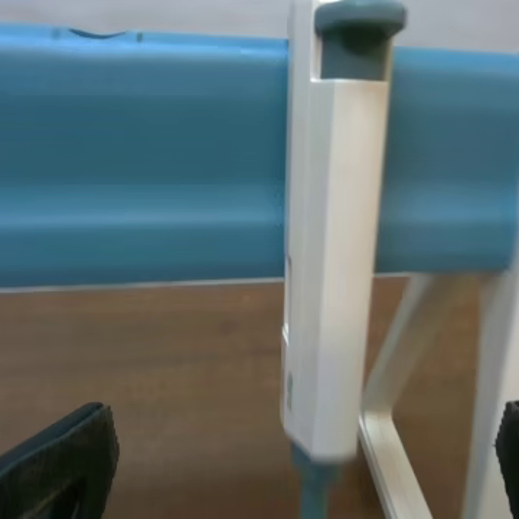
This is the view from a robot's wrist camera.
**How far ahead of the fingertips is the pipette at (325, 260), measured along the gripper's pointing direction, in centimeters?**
5.2 centimeters

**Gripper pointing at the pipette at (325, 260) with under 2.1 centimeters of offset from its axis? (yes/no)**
yes

